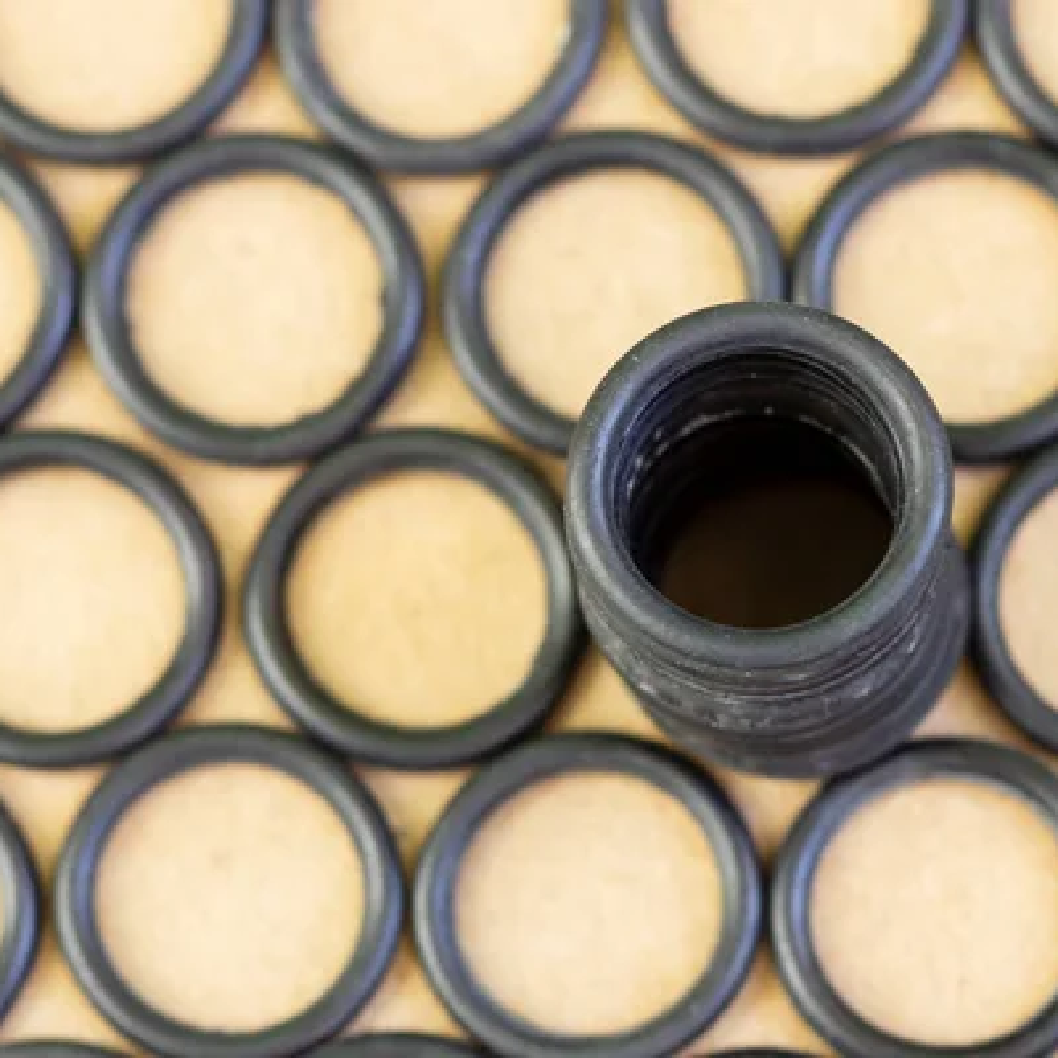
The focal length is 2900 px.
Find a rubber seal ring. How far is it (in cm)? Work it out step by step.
Position in the image: (122, 334)
Opposite edges: (91, 345), (419, 255)
Size in pixels = √((419 − 91)² + (345 − 255)²) = 340 px
Actual size ≈ 2.5 cm
Depth = focal length × actual size / size in pixels = 2900 × 2.5 / 340 = 21.3 cm
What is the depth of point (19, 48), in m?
0.22
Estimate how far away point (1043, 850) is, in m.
0.21
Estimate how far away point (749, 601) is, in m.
0.22
